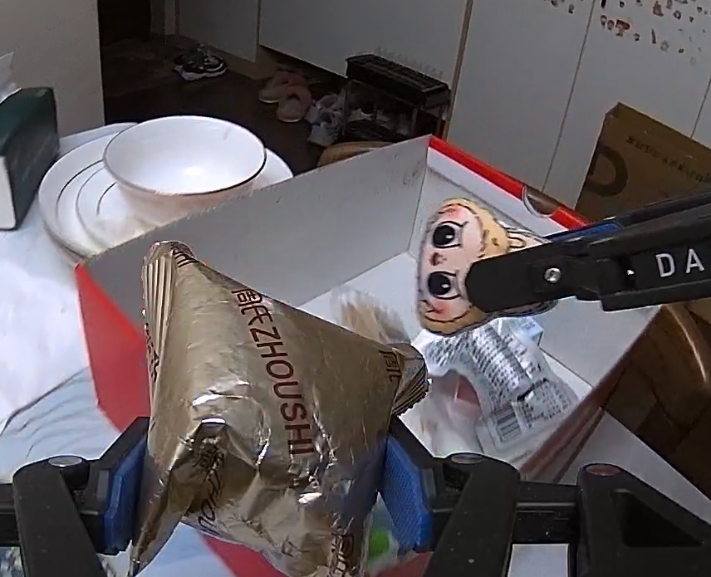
[request] Quick one: depth of the point at (312, 88)? Reply in plain English.
[reply] Along the camera's viewing axis, the point at (312, 88) is 2.54 m out.
[request] How far apart, point to point, are the point at (326, 370) and the point at (236, 523)? Reply in plain English.
[reply] A string stretched from the point at (326, 370) to the point at (236, 523) would measure 0.04 m.
[request] Find the distance between the point at (326, 370) and the camera. Reply in plain English.
[reply] In camera coordinates, the point at (326, 370) has a depth of 0.14 m.
